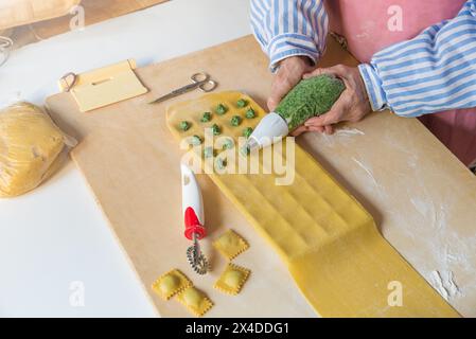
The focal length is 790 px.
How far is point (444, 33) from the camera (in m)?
1.375
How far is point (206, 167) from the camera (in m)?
1.346
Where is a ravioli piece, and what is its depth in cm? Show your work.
Location: (171, 284)
Opposite edges: (154, 290), (188, 278)
Span in the image = √((188 - 154)² + (290 - 278)²) = 36 px
Actual span ≈ 5.6 cm
Depth = focal length × actual span / span in the image = 790 × 5.6 / 36 = 122.9 cm
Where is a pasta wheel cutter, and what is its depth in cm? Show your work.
Location: (193, 219)
Opposite edges: (186, 165), (199, 273)
Span in the image = √((199 - 186)² + (273 - 165)²) = 109 px
Actual span ≈ 17.5 cm
Depth = focal length × actual span / span in the image = 790 × 17.5 / 109 = 126.8 cm
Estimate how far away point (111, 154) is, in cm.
140.3
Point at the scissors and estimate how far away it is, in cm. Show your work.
Location: (195, 84)
Opposite edges: (150, 103), (211, 79)
Span in the image = √((211 - 150)² + (103 - 79)²) = 66 px
Actual span ≈ 12.7 cm
Depth = focal length × actual span / span in the image = 790 × 12.7 / 66 = 152.0 cm
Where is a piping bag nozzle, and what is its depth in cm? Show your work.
Location: (268, 131)
Opposite edges: (247, 146), (284, 120)
Span in the image = √((284 - 247)² + (146 - 120)²) = 45 px
Actual span ≈ 7.9 cm
Depth = focal length × actual span / span in the image = 790 × 7.9 / 45 = 138.7 cm
